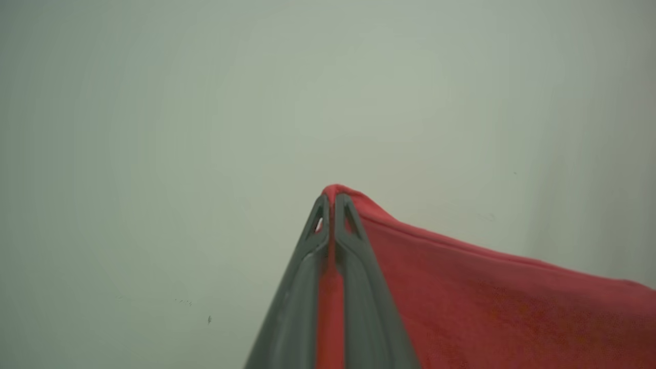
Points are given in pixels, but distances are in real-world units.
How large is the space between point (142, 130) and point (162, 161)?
0.228 feet

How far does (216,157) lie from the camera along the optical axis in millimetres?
377

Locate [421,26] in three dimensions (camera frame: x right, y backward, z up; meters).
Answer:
(0.202, -0.533, 0.370)

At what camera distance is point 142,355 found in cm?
31.4

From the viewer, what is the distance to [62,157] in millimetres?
352

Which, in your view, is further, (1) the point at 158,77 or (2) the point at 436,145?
(2) the point at 436,145

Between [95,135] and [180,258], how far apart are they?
23.9 centimetres

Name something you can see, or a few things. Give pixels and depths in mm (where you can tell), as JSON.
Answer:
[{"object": "garment", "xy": [487, 307]}, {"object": "pale wall", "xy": [205, 102], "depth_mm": 400}]

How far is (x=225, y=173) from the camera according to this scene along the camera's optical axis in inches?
14.53

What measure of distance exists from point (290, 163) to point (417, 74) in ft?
1.12

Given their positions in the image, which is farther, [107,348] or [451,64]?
[451,64]

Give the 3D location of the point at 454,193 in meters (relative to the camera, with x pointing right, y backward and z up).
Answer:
(0.291, -0.574, 0.006)

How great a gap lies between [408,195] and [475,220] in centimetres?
19.1

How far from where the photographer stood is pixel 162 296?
12.70 inches

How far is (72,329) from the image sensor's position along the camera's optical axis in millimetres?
287

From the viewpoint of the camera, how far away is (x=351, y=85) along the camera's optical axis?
48.3 cm

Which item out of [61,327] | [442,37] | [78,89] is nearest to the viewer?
[61,327]

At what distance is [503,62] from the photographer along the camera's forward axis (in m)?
0.57
